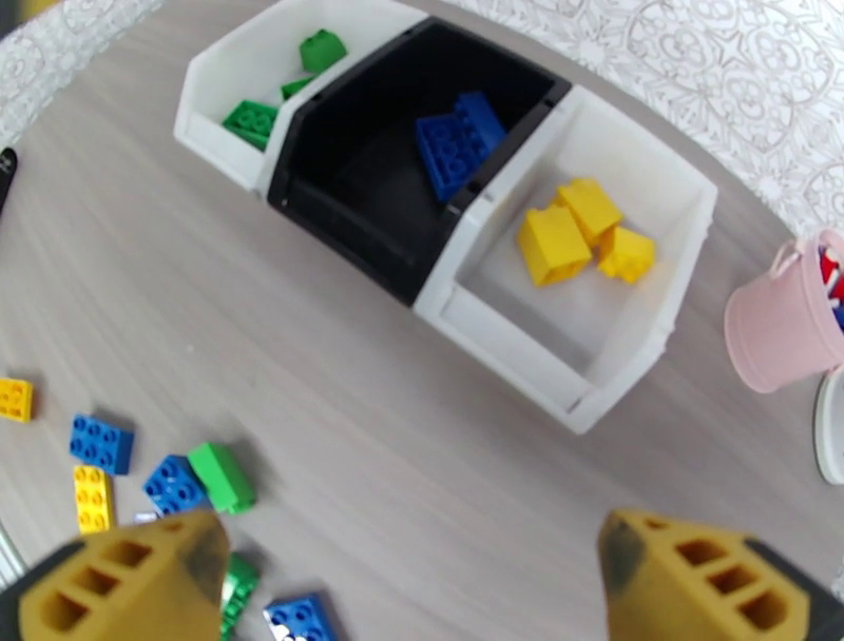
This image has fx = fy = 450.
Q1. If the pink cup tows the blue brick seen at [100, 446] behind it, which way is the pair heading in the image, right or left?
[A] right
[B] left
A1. A

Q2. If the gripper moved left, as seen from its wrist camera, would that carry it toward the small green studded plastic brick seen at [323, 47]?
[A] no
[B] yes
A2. B

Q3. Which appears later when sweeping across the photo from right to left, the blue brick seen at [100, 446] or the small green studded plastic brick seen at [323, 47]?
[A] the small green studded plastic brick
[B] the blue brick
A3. B

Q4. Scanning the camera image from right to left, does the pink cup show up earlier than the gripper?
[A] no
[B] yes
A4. B

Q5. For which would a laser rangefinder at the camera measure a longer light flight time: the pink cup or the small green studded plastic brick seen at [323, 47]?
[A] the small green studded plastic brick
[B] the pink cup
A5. A

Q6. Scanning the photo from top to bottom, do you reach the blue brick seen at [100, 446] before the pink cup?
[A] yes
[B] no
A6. B

